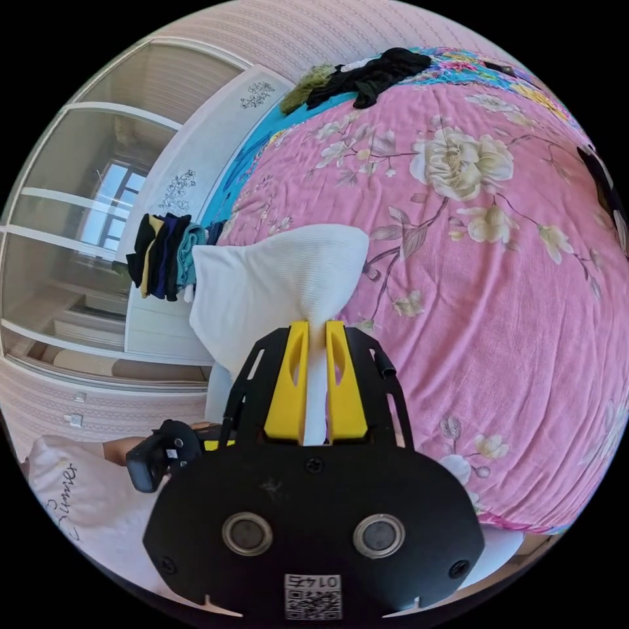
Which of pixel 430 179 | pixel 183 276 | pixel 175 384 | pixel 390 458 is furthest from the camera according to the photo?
pixel 175 384

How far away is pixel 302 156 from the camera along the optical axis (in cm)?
43.3

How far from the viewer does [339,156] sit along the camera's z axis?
34.1 cm

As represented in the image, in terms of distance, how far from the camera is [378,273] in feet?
0.82

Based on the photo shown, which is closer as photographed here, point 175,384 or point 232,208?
point 232,208

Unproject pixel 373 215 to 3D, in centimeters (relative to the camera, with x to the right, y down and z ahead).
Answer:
(10.2, -17.4, 27.0)

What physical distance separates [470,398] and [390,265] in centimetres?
19.8

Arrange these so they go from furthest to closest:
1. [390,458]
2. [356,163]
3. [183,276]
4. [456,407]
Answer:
1. [183,276]
2. [356,163]
3. [456,407]
4. [390,458]

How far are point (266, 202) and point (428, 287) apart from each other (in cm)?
51.6

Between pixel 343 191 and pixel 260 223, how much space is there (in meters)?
0.26

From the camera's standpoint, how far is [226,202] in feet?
2.77

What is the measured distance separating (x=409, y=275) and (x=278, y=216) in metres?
0.37

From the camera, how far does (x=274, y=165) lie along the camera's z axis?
534mm

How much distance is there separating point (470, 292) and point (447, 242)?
0.07m

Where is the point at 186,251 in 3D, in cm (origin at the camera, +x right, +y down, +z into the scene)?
(-52.2, -28.1, 62.4)

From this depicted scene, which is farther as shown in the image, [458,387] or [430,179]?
[430,179]

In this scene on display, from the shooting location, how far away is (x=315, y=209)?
35.7 centimetres

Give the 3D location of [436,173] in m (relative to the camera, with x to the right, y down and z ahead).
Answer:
(0.206, -0.242, 0.204)

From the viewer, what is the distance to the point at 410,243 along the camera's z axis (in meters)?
0.22

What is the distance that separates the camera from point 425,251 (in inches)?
8.11

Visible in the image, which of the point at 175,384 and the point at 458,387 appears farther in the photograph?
the point at 175,384

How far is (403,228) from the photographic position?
23.3cm

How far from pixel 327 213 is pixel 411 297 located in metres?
0.24
